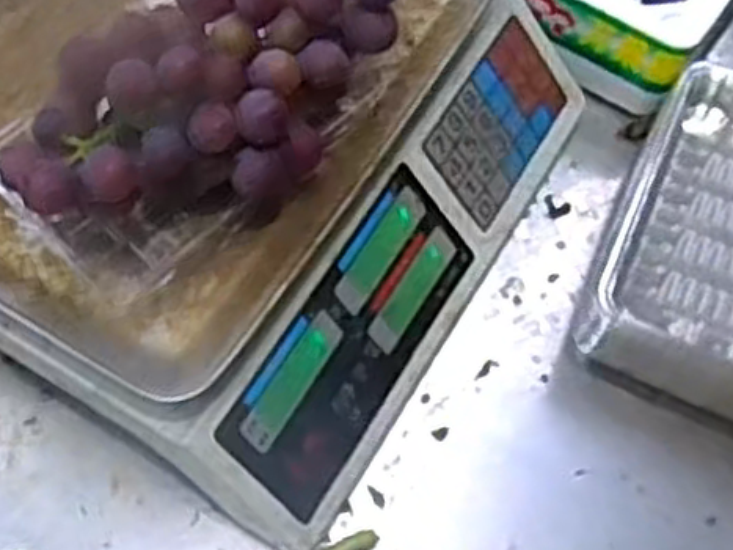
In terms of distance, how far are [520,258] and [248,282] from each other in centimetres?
20.9

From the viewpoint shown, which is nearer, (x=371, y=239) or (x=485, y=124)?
(x=371, y=239)

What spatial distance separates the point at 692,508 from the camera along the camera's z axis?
1.927ft

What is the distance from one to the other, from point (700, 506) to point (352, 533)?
0.616 feet

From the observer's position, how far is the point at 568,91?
66.8 cm

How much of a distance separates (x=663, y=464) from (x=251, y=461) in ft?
0.765

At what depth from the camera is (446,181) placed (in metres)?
0.595

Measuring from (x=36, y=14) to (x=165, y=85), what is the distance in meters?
0.158

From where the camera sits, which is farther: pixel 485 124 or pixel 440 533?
pixel 485 124

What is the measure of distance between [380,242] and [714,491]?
0.735ft

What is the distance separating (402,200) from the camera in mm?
575

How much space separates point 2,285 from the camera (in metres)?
0.484

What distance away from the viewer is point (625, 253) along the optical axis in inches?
22.89

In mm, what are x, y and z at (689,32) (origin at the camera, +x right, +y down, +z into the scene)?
(188, -143, 648)

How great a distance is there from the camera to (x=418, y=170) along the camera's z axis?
1.903 ft

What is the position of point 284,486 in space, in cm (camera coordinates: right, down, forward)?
(-4.1, 10.4, 51.9)

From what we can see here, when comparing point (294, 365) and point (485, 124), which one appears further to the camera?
point (485, 124)

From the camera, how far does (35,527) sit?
54.2 cm

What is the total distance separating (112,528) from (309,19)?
0.279 m

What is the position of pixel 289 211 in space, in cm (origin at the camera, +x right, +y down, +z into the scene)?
(-3.9, -3.2, 52.3)

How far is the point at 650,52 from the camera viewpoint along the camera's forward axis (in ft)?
2.139
